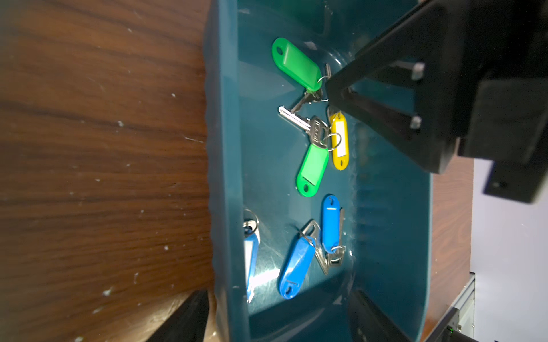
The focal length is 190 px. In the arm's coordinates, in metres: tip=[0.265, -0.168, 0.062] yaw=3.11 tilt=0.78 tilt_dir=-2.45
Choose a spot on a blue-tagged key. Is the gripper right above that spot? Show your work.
Blue-tagged key: at (332, 207)
Going straight down, the gripper lands at: (242, 267)
Offset right in the picture ≈ 0.090 m
Offset up in the picture ≈ 0.030 m
Picture right, in the arm's axes = (cos(yaw), sin(yaw)) = (cos(3.11), sin(3.11)) = (-1.000, 0.032)
Picture up, in the arm's axes = (-sin(yaw), cos(yaw)) = (-0.032, -1.000)
Move = offset right × picture right + offset up × picture up = 0.090 × (-1.000, 0.032) + 0.030 × (-0.032, -1.000) = (-0.091, -0.027) m
Goal = tip + move = (0.265, -0.168) + (-0.091, -0.027) = (0.174, -0.195) m
Length of the move = √((-0.091)² + (-0.027)²) = 0.095 m
Lined up (within 0.02 m)? 0.095 ≥ 0.02, so no
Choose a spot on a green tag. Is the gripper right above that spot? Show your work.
Green tag: at (292, 61)
Going straight down, the gripper lands at: (242, 267)
Offset right in the picture ≈ 0.041 m
Offset up in the picture ≈ 0.138 m
Picture right, in the arm's axes = (cos(yaw), sin(yaw)) = (cos(3.11), sin(3.11)) = (-1.000, 0.032)
Picture up, in the arm's axes = (-sin(yaw), cos(yaw)) = (-0.032, -1.000)
Move = offset right × picture right + offset up × picture up = 0.041 × (-1.000, 0.032) + 0.138 × (-0.032, -1.000) = (-0.045, -0.137) m
Goal = tip + move = (0.265, -0.168) + (-0.045, -0.137) = (0.220, -0.305) m
Length of the move = √((-0.045)² + (-0.137)²) = 0.144 m
Lined up (within 0.02 m)? 0.144 ≥ 0.02, so no
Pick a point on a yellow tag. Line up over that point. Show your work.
Yellow tag: at (337, 119)
Going straight down, the gripper lands at: (242, 267)
Offset right in the picture ≈ 0.094 m
Offset up in the picture ≈ 0.105 m
Picture right, in the arm's axes = (cos(yaw), sin(yaw)) = (cos(3.11), sin(3.11)) = (-1.000, 0.032)
Picture up, in the arm's axes = (-sin(yaw), cos(yaw)) = (-0.032, -1.000)
Move = offset right × picture right + offset up × picture up = 0.094 × (-1.000, 0.032) + 0.105 × (-0.032, -1.000) = (-0.097, -0.102) m
Goal = tip + move = (0.265, -0.168) + (-0.097, -0.102) = (0.168, -0.270) m
Length of the move = √((-0.097)² + (-0.102)²) = 0.141 m
Lined up before moving (within 0.02 m)? 0.141 ≥ 0.02, so no
